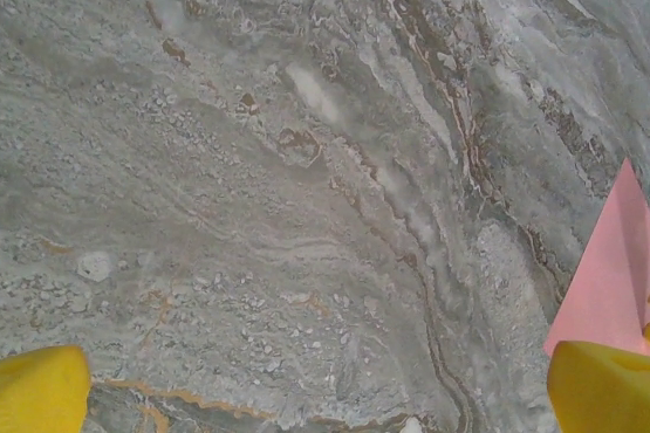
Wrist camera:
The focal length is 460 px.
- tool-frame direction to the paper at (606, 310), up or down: down
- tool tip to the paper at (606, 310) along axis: 22 centimetres
